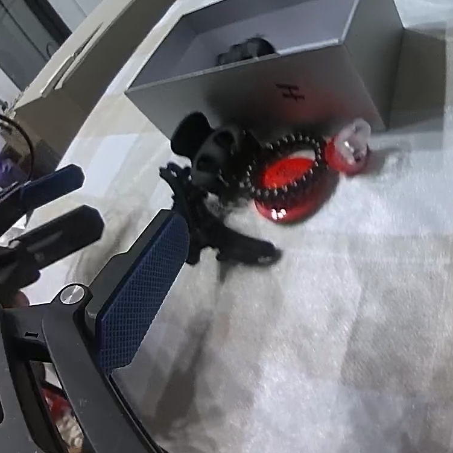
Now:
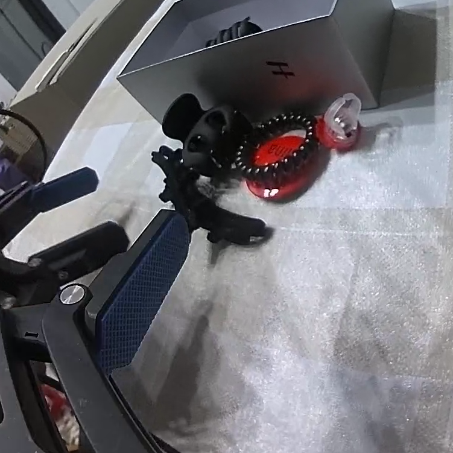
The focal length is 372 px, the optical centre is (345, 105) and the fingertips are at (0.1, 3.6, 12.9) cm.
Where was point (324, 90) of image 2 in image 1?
[333, 114]
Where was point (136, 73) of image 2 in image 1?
[144, 88]
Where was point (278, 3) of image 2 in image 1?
[288, 19]
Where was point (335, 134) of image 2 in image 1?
[345, 159]
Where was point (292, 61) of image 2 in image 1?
[302, 84]
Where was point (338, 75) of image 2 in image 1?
[348, 100]
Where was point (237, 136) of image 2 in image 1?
[245, 156]
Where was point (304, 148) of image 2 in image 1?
[314, 172]
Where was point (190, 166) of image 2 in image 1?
[199, 185]
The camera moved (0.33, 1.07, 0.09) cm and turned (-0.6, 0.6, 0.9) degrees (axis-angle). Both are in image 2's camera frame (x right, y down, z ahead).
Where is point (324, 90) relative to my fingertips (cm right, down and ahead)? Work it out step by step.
Same point in image 1: (333, 114)
Lens distortion: small
Corrected for the turn = (333, 114) rotated by (0.6, -0.6, -0.9) degrees = (329, 110)
Shift in y = 110 - 90 = 20 px
Pixels from centre = 110 - 105 = 5 px
Depth = (focal length * move down - pixels from centre * move ahead) / shift = (372 * 1.07 - 5 * 0.09) / 20 = (398.04 - 0.45) / 20 = 397.59 / 20 = 19.9 cm
Right of the camera = (x - centre x) * depth / focal length = (324 - 345) * 19.9 / 372 = -1.1 cm
Down from the camera = (y - centre y) * depth / focal length = (90 - 105) * 19.9 / 372 = -0.8 cm
From the fingertips = (right, down, depth) - fingertips = (-1.1, -0.8, 19.9) - (0.1, 3.6, 12.9) = (-1.2, -4.4, 7.0) cm
Between the fingers? no
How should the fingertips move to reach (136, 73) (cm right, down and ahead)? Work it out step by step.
Same point in image 1: (144, 88)
Lens distortion: too large to triangulate
Depth by eye: about 22.9 cm
Right of the camera: about -14.6 cm
Down from the camera: about -2.2 cm
From the fingertips = (right, down, depth) - fingertips = (-14.6, -2.2, 22.9) - (0.1, 3.6, 12.9) = (-14.7, -5.8, 10.0) cm
Between the fingers? no
